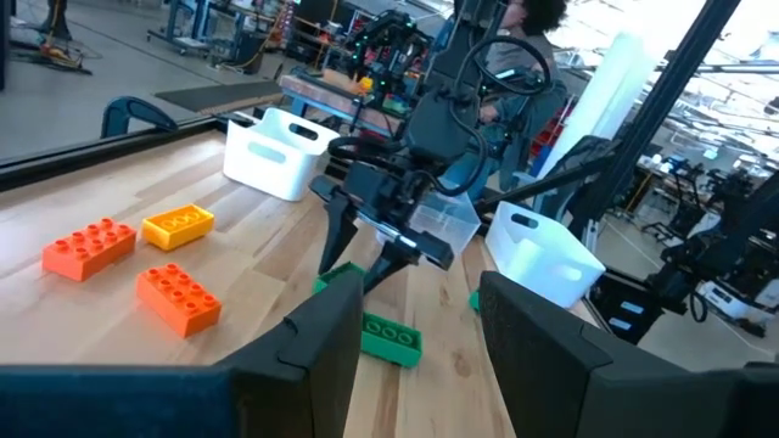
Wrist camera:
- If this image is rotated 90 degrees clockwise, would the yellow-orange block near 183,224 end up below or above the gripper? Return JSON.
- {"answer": "above"}
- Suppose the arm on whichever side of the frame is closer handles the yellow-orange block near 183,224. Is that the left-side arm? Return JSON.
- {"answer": "yes"}
